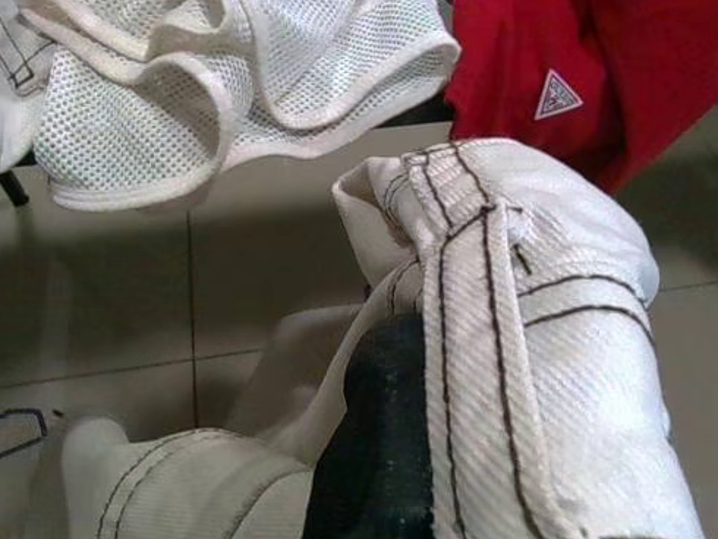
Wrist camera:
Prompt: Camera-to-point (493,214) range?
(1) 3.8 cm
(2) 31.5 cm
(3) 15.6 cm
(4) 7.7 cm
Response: (4)

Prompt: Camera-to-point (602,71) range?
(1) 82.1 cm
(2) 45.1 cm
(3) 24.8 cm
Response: (3)

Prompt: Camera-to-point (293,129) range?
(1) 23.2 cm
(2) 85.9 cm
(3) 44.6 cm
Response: (1)

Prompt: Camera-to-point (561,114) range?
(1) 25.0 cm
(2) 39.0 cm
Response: (1)

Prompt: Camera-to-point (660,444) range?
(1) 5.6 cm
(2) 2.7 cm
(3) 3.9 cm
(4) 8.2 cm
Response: (1)

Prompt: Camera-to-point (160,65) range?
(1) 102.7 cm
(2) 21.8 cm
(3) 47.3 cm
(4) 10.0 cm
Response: (2)

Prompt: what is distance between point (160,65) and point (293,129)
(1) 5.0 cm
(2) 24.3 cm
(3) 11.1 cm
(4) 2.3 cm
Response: (1)

